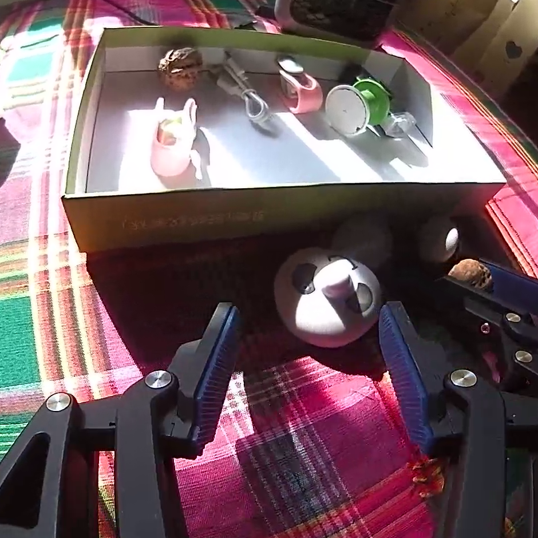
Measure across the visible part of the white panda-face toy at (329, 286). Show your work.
Actual span: about 3.8 cm
Opposite edges: (311, 344), (339, 255)
Span in the image = sqrt((339 - 311)^2 + (344 - 255)^2) = 93 px
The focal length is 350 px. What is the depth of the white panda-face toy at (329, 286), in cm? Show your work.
Distance from the camera = focal length * actual span / span in the image = 350 * 3.8 / 93 = 14.3 cm
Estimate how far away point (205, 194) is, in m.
0.121
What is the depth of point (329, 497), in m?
0.101
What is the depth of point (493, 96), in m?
0.843
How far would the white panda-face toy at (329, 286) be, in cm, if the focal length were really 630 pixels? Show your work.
Distance from the camera = focal length * actual span / span in the image = 630 * 3.8 / 93 = 25.7 cm
